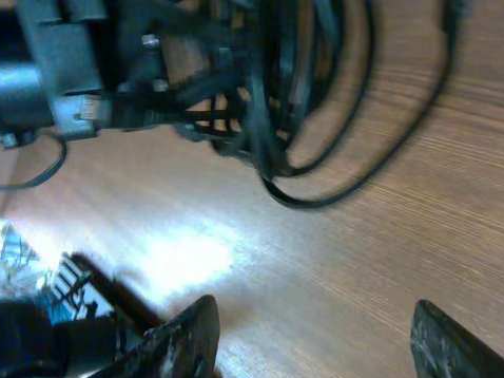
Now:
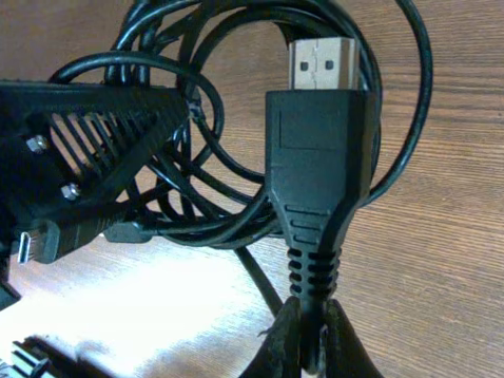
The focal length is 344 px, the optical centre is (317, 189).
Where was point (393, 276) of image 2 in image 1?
[415, 259]
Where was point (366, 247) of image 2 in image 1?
[395, 229]
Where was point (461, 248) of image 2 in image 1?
[483, 246]
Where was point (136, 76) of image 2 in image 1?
moved
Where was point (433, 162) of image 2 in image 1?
[475, 165]
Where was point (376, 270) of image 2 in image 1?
[401, 251]
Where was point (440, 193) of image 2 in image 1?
[473, 194]
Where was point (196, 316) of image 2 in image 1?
[228, 262]
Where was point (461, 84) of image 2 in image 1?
out of view
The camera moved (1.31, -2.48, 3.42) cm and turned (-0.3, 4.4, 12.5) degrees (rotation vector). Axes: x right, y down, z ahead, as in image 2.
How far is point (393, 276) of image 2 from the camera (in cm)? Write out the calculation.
Match in image 1: (415, 259)
Lens distortion: small
Without the rotation = (415, 259) rotated by (0.3, -4.4, -12.5) degrees = (399, 236)
Disparity in y = 236 - 276 = -40 px
Pixels from centre = 236 - 189 = 47 px
Depth = (focal length * move down - pixels from centre * move ahead) / disparity = (344 * (-2.48) - 47 * 3.42) / (-40) = (-853.12 - 160.74) / (-40) = -1013.86 / (-40) = 25.3 cm
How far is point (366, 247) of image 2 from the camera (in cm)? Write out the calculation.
Match in image 1: (395, 229)
Lens distortion: small
Without the rotation = (395, 229) rotated by (0.3, -4.4, -12.5) degrees = (374, 212)
Disparity in y = 212 - 247 = -35 px
Pixels from centre = 212 - 189 = 23 px
Depth = (focal length * move down - pixels from centre * move ahead) / disparity = (344 * (-2.48) - 23 * 3.42) / (-35) = (-853.12 - 78.66) / (-35) = -931.78 / (-35) = 26.6 cm
